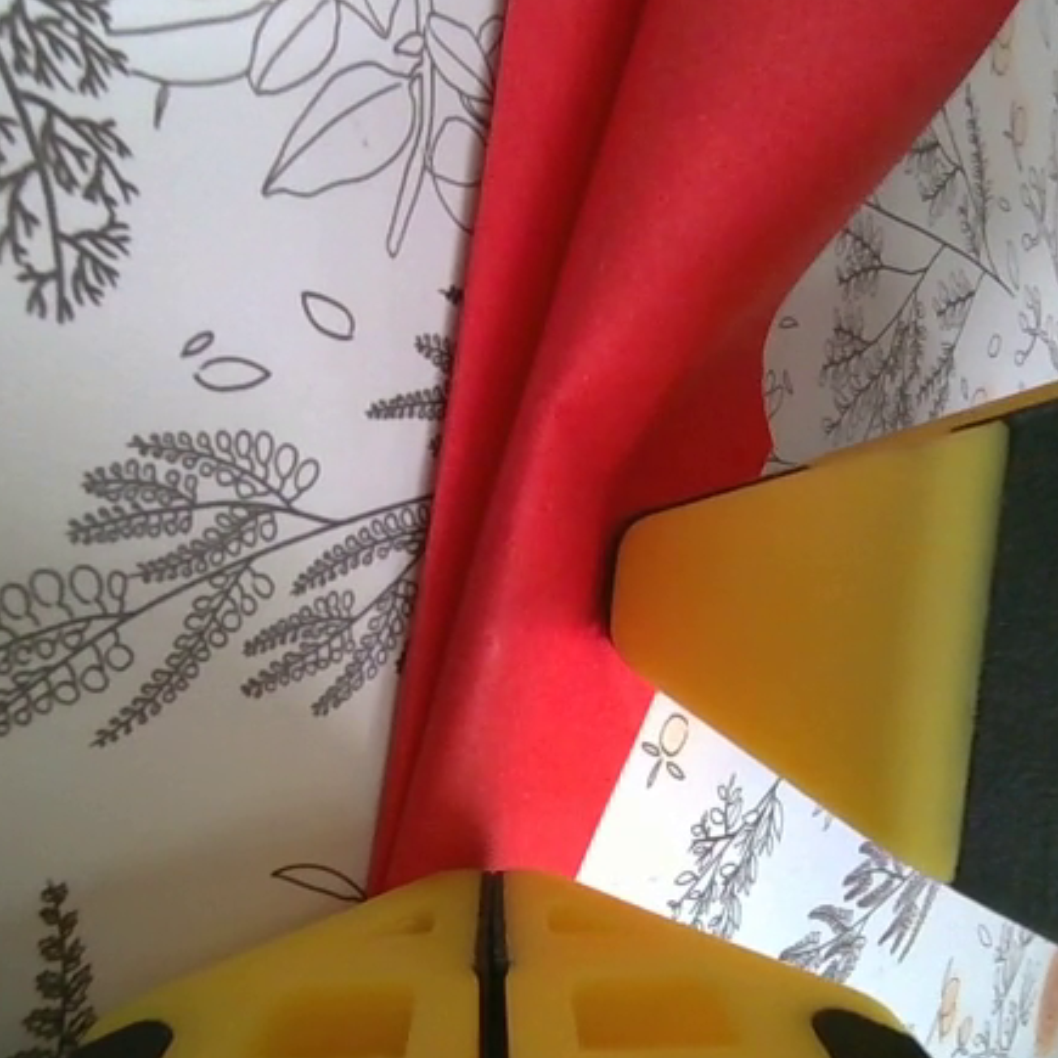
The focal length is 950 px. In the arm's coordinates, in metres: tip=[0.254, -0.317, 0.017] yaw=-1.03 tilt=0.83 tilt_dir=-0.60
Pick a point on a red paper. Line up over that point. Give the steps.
Red paper: pixel (694, 127)
Where the gripper would land: (458, 897)
Gap right in the picture ~ 0.018 m
Gap up in the picture ~ 0.076 m
Picture right, in the arm's axes = (cos(yaw), sin(yaw)) = (cos(-1.03), sin(-1.03)) = (0.515, -0.857)
Picture up, in the arm's axes = (-sin(yaw), cos(yaw)) = (0.857, 0.515)
Move = gap right * picture right + gap up * picture up = 0.018 * (0.515, -0.857) + 0.076 * (0.857, 0.515) = (0.074, 0.024) m
New position = tip + move = (0.254, -0.317) + (0.074, 0.024) = (0.328, -0.293) m
Distance to move = sqrt(0.074**2 + 0.024**2) = 0.078 m
Lined up before the move (within 0.02 m)? 0.078 >= 0.02, so no
